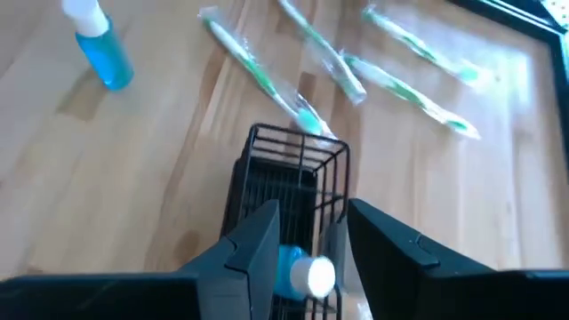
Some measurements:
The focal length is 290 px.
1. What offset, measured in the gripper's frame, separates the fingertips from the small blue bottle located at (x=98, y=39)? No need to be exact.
Approximately 16 cm to the left, 7 cm up and 14 cm forward.
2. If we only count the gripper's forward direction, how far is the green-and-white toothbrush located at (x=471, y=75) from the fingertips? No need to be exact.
Looks like 34 cm.
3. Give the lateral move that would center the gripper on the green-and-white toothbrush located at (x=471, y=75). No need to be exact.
Just about 25 cm to the right.
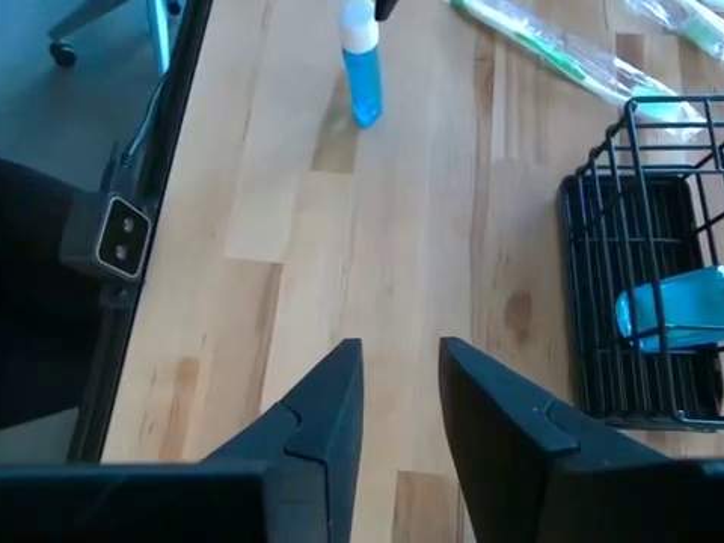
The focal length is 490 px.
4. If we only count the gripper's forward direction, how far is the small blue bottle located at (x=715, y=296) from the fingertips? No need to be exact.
Looks like 12 cm.
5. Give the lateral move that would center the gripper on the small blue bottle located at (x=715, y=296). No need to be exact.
Just about 16 cm to the right.
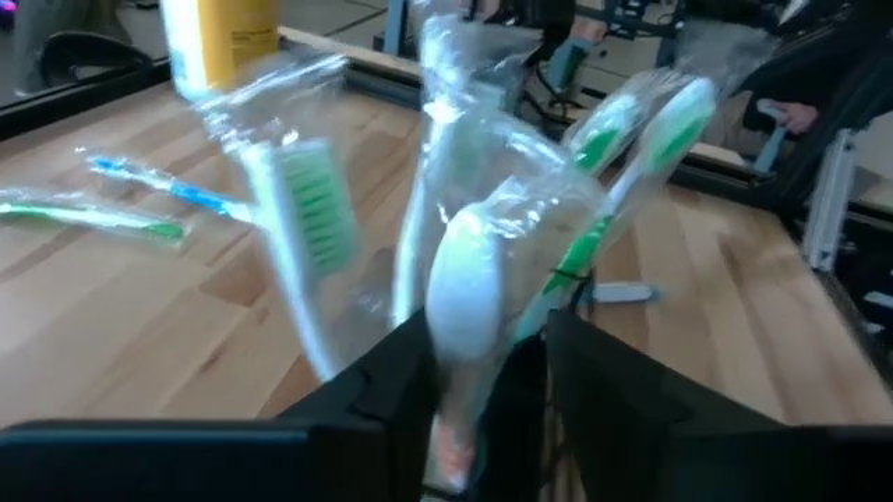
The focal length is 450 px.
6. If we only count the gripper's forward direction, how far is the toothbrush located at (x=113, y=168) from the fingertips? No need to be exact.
Looks like 27 cm.
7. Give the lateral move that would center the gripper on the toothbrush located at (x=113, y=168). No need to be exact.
Just about 29 cm to the left.
